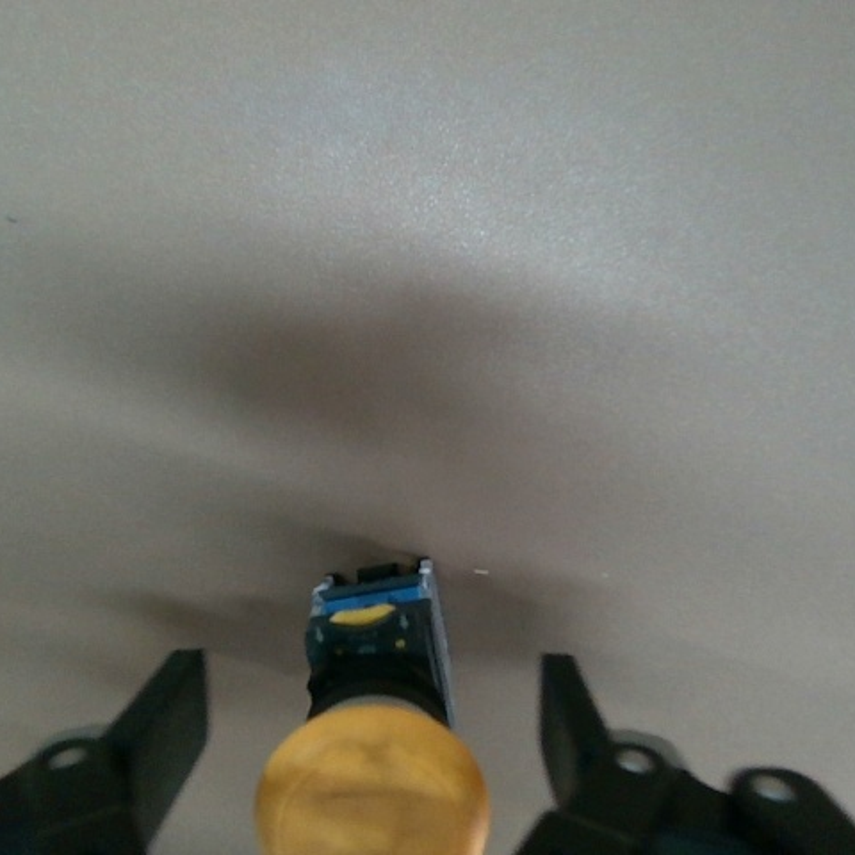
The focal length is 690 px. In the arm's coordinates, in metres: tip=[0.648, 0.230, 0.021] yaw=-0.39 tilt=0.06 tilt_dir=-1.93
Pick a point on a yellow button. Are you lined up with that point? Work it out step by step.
Yellow button: pixel (374, 775)
Spot straight below the gripper: (384, 633)
Gap right in the picture ≈ 0.002 m
Gap up in the picture ≈ 0.015 m, ignoring height (the point only appears below the landing spot because of the viewpoint)
Picture right, in the arm's axes = (cos(yaw), sin(yaw)) = (cos(-0.39), sin(-0.39)) = (0.925, -0.380)
Picture up, in the arm's axes = (-sin(yaw), cos(yaw)) = (0.380, 0.925)
Move = gap right · picture right + gap up · picture up = 0.002 · (0.925, -0.380) + 0.015 · (0.380, 0.925) = (0.008, 0.013) m
Target = tip + move = (0.648, 0.230) + (0.008, 0.013) = (0.656, 0.243) m
Distance to move = √(0.008² + 0.013²) = 0.015 m
Lined up (within 0.02 m)? 0.015 < 0.02, so yes
